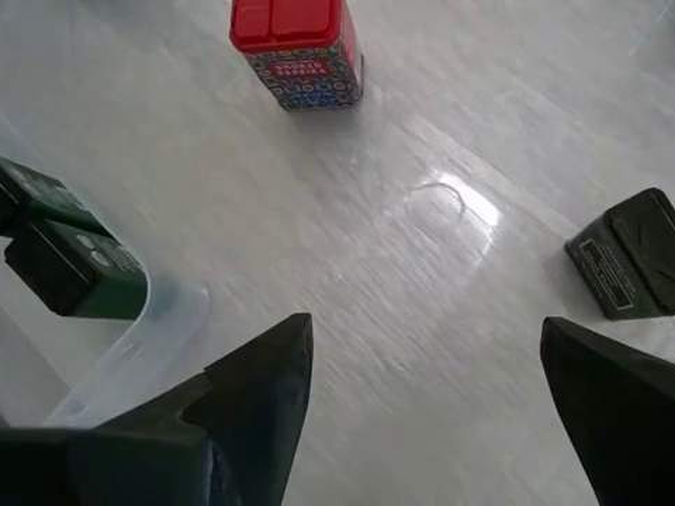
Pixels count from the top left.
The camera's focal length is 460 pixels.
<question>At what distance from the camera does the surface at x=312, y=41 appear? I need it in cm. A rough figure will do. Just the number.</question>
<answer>26</answer>
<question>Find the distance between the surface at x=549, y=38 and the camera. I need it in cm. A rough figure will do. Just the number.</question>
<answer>32</answer>
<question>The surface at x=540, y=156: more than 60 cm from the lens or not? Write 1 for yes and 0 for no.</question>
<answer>0</answer>
